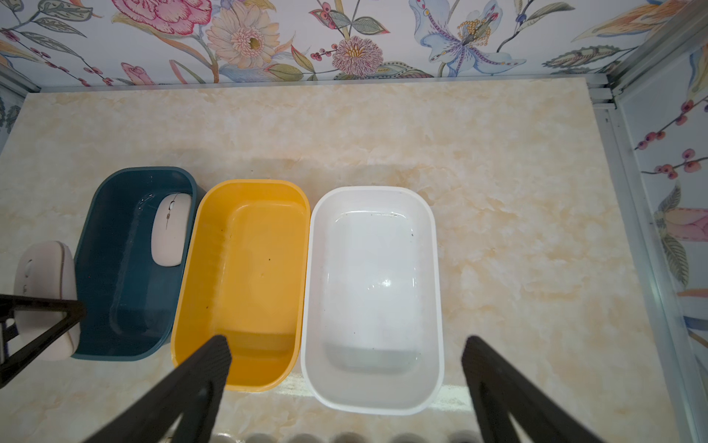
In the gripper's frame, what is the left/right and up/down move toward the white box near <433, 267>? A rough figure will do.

108 millimetres to the right and 107 millimetres down

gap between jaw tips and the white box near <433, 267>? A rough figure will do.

240 millimetres

